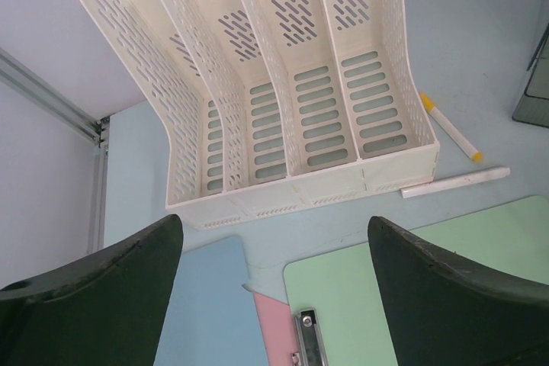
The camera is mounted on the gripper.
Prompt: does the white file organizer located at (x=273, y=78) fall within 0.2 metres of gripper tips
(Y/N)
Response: N.

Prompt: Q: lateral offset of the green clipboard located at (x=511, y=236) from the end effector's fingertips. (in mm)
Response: 259 millimetres to the right or so.

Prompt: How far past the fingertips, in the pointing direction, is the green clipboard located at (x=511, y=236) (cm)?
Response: Looks like 9.9 centimetres.

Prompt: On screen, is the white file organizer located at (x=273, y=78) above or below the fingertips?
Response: In the photo, the white file organizer located at (x=273, y=78) is above the fingertips.

